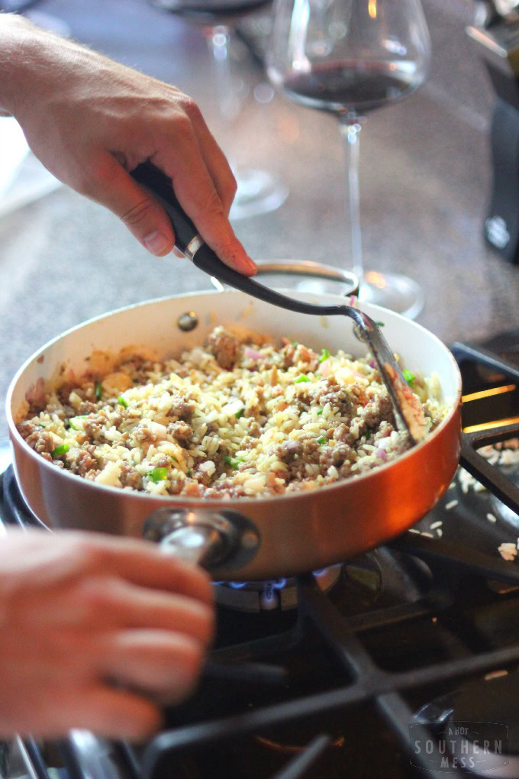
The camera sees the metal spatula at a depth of 29.7 in.
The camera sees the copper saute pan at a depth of 24.2 in.
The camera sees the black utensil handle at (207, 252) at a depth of 30.1 in.
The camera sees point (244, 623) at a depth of 27.7 in.
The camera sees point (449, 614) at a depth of 27.5 in.
